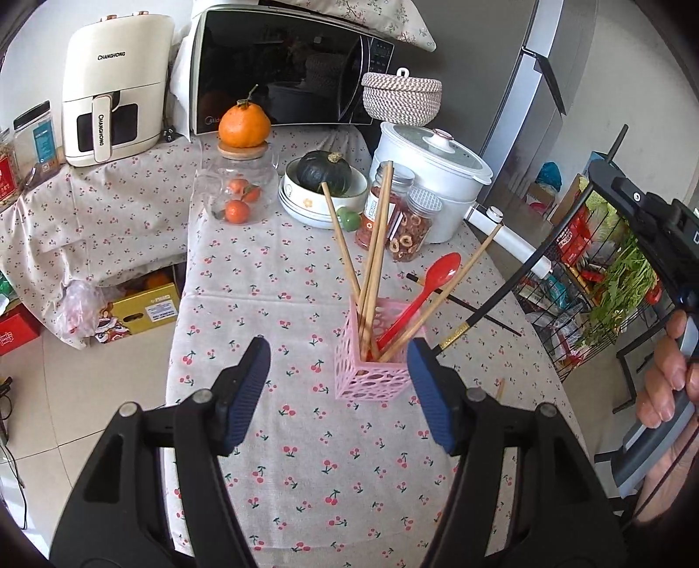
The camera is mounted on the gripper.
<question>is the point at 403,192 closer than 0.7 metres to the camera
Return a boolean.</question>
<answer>true</answer>
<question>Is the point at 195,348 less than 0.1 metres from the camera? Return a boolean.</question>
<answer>false</answer>
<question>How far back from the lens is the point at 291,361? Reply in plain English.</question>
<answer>Estimated at 0.295 metres.</answer>
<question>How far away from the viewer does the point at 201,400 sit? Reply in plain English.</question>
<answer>Looks like 0.070 metres.</answer>
